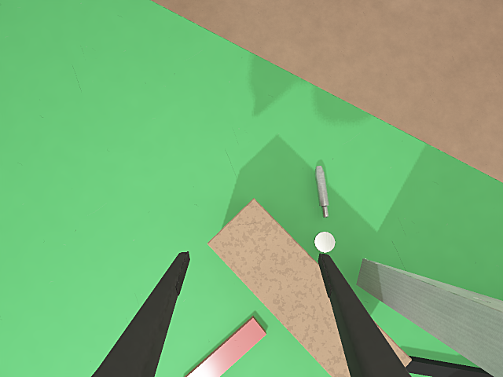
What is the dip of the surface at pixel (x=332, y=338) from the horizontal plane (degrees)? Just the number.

0

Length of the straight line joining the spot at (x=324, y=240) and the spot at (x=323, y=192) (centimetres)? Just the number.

4.5

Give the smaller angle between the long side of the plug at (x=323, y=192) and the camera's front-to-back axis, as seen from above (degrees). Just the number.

3

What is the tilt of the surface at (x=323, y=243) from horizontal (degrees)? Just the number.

0

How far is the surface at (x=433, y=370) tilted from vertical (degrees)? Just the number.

90

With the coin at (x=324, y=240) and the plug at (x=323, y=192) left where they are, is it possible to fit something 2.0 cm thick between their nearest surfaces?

No.

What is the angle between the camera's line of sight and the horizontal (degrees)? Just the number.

84

